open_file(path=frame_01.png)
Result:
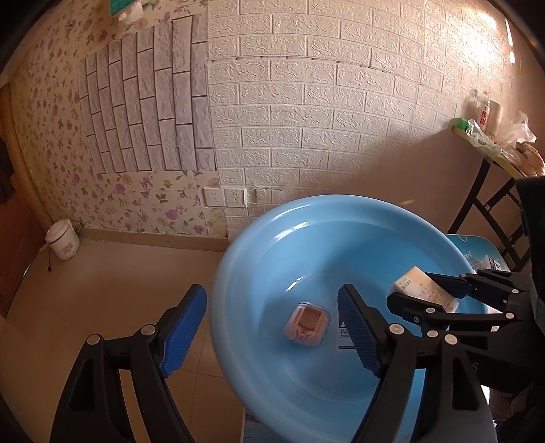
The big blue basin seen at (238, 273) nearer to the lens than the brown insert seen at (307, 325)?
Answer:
Yes
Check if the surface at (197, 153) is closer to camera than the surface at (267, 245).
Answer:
No
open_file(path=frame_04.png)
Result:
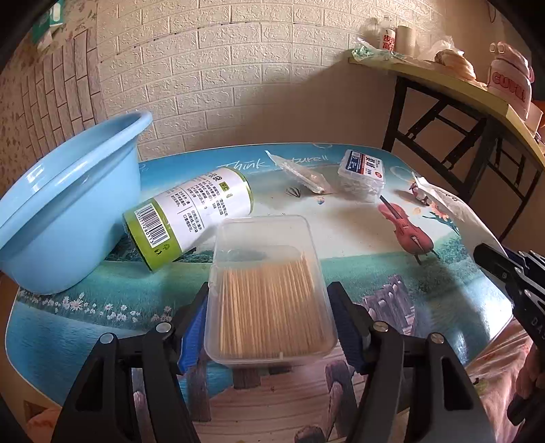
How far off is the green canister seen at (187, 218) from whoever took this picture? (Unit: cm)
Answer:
12.7 centimetres
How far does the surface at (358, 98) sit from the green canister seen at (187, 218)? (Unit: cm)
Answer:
77.8 centimetres
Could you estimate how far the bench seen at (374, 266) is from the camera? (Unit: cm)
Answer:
14.6 centimetres
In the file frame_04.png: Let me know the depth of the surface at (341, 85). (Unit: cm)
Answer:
57.6 centimetres
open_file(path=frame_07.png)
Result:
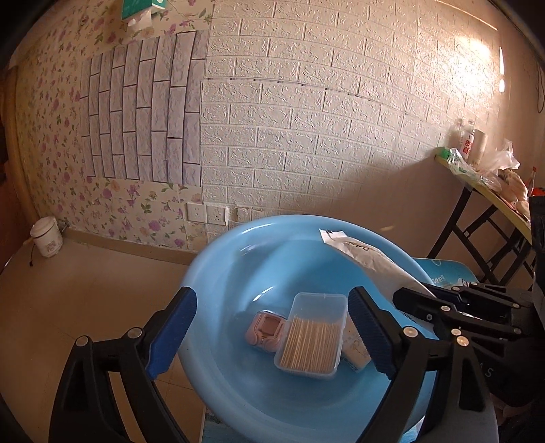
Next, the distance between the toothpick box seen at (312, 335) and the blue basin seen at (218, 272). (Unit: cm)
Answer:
11.0 centimetres
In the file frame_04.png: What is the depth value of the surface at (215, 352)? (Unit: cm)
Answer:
8.2 centimetres
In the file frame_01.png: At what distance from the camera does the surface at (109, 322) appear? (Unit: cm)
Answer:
70.8 centimetres
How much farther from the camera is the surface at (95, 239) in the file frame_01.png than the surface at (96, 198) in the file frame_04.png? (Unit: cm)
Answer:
93.2 centimetres
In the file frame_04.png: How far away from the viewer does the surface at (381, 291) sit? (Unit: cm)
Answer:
13.0 centimetres
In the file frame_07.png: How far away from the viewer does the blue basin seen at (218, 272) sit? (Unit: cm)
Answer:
18.9 centimetres
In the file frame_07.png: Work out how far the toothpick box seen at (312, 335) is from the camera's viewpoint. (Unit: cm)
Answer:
18.6 centimetres
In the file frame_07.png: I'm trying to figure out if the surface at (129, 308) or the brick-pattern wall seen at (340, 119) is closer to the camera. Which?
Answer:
The brick-pattern wall seen at (340, 119)
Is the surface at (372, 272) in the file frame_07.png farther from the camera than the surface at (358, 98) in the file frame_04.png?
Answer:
No
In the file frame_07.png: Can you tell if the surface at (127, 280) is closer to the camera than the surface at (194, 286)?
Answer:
No
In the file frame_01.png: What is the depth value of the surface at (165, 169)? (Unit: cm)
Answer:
73.1 centimetres
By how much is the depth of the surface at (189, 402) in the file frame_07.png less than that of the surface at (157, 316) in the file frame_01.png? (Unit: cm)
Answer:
24.8 centimetres
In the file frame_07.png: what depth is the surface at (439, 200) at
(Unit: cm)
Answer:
71.2 centimetres
